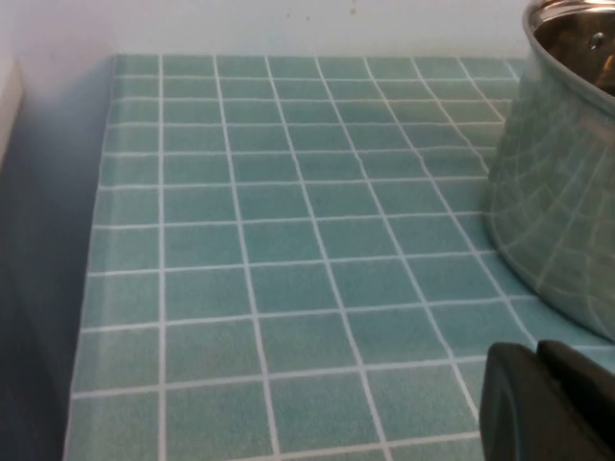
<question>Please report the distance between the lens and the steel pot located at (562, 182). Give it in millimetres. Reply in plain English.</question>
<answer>The steel pot located at (562, 182) has a depth from the camera of 330 millimetres.</answer>
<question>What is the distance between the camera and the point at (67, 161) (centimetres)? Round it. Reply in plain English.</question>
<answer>From the lens, the point at (67, 161) is about 64 centimetres away.</answer>
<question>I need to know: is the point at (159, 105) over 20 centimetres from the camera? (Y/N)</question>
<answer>Y.</answer>
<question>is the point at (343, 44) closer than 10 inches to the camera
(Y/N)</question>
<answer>N.</answer>
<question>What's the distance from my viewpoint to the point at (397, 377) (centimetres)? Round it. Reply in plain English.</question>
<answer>From the viewpoint of this photo, the point at (397, 377) is 31 centimetres away.</answer>
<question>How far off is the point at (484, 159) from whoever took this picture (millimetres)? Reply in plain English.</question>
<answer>In camera coordinates, the point at (484, 159) has a depth of 479 millimetres.</answer>
